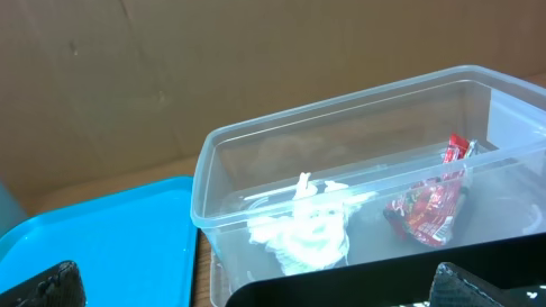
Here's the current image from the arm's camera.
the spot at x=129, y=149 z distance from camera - 637 millimetres.
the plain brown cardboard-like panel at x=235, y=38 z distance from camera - 559 millimetres.
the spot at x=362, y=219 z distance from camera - 295 millimetres.
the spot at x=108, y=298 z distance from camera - 367 millimetres.
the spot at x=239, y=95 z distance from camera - 602 millimetres.
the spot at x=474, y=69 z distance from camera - 403 millimetres.
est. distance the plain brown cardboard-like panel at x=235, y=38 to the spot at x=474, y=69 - 329 millimetres.
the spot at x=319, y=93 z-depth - 608 millimetres.
